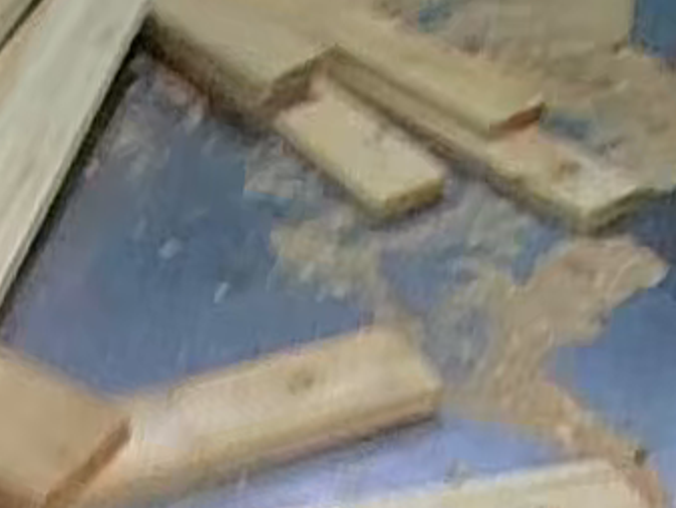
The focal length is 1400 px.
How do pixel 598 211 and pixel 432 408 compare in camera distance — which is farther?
pixel 598 211

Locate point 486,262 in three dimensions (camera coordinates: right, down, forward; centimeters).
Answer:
(10.9, 0.6, 105.8)

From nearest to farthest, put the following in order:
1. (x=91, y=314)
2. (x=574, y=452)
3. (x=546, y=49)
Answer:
1. (x=574, y=452)
2. (x=91, y=314)
3. (x=546, y=49)

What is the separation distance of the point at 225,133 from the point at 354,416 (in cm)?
37.6

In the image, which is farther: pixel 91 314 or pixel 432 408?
pixel 91 314

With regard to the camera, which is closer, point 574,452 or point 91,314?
point 574,452

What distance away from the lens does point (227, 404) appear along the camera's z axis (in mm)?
832

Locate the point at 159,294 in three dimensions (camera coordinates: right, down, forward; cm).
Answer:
(-12.8, 2.9, 99.7)

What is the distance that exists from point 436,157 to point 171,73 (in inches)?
10.56

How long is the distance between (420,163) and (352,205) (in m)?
0.080

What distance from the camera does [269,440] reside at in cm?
82.8

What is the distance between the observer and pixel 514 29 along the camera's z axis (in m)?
1.420

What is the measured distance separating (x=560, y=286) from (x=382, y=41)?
0.374 metres

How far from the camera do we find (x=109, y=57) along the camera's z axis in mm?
1171

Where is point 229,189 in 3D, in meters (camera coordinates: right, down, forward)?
(-0.086, -0.051, 1.107)

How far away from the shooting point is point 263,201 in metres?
1.097

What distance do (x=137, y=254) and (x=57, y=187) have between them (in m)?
0.084

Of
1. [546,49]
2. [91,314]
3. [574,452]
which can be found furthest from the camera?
[546,49]

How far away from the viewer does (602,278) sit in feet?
3.434

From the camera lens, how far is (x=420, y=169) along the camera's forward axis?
1.137 metres

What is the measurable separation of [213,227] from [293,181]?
0.083 m

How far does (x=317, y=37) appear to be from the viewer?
126.7 centimetres

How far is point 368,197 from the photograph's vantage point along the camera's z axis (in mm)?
1110
